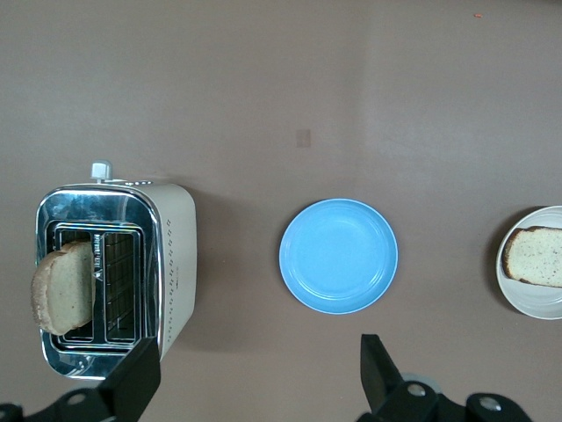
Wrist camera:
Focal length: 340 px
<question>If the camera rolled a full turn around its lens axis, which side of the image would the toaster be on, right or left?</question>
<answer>left</answer>
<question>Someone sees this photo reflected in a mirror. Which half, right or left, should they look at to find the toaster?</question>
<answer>right</answer>
